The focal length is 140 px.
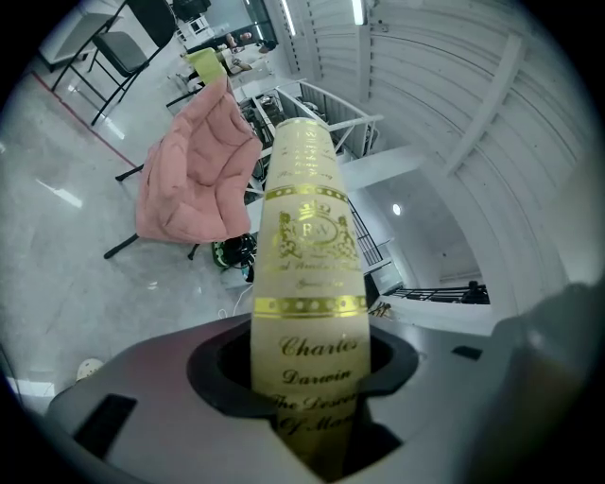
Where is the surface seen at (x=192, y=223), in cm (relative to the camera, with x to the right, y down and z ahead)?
(-54.0, -8.8, 59.8)

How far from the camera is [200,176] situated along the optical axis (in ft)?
2.483

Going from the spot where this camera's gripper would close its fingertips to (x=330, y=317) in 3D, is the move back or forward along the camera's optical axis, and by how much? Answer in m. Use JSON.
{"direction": "back", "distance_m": 0.049}

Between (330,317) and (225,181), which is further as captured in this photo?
(225,181)

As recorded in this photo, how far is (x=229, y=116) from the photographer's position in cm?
63.1

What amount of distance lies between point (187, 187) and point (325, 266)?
3.126 ft

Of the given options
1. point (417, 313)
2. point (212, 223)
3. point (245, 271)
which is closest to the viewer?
point (212, 223)

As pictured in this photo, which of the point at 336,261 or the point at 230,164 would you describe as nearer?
the point at 336,261

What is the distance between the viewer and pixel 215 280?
1.188 metres

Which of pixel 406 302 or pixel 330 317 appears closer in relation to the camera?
pixel 330 317

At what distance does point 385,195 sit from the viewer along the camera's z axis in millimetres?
5638

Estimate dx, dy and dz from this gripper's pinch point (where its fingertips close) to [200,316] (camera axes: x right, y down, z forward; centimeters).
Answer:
(-76.3, 50.4, 75.1)

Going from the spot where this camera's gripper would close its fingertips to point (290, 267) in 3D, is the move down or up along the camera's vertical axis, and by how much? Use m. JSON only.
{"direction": "up", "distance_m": 0.040}

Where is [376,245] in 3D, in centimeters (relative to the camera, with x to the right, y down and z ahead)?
(371.5, 19.1, 666.9)

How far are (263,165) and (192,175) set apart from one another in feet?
2.685

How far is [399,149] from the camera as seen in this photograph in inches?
56.33

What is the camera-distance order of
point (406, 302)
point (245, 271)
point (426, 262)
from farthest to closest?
point (426, 262)
point (406, 302)
point (245, 271)

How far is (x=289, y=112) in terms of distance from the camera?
185.7 cm

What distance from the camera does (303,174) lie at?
0.090m

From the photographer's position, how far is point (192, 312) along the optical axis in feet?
2.643

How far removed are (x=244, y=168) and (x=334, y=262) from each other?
1.117 m

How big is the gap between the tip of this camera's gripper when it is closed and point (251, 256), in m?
1.355

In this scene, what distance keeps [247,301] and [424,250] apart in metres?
6.258

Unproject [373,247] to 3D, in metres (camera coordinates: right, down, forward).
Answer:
(3.573, 0.285, 6.702)

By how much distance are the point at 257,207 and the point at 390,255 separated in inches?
261.54

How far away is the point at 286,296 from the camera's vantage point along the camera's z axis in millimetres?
65

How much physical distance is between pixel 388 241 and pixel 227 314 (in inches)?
275.61
